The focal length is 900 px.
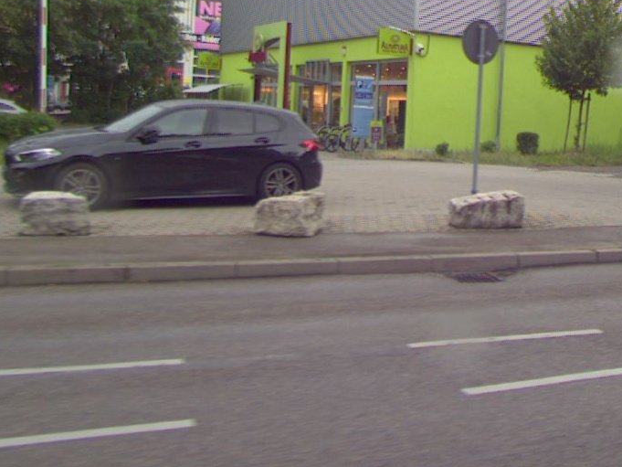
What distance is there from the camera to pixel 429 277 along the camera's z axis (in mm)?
9037

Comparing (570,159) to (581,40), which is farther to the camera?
(581,40)

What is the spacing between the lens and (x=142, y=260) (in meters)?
8.97

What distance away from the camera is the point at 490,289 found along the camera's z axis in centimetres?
787

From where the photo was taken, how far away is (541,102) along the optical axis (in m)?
32.4

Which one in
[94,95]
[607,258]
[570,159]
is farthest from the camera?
[94,95]

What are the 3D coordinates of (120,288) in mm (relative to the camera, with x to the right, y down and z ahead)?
(-1648, 448, 8564)

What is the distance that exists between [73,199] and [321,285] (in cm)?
341

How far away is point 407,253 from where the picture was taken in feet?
30.9

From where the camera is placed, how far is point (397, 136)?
93.9 feet

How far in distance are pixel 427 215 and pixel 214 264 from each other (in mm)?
3944

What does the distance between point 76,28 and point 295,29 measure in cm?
1652

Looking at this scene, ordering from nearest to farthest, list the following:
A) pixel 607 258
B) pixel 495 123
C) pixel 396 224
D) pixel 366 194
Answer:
pixel 607 258 → pixel 396 224 → pixel 366 194 → pixel 495 123

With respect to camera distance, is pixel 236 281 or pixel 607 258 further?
pixel 607 258

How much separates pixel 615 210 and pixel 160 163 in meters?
6.51

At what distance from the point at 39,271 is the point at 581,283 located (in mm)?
4937

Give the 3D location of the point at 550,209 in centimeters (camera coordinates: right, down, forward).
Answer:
(345, -31, 1269)

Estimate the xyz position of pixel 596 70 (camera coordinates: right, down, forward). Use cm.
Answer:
(879, -476, 2654)

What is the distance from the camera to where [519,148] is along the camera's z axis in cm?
2453

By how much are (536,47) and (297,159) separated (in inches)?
833

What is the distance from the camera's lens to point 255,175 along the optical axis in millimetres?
13114

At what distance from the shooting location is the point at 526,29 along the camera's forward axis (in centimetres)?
3178

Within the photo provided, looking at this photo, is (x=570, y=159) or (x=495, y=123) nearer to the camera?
(x=570, y=159)
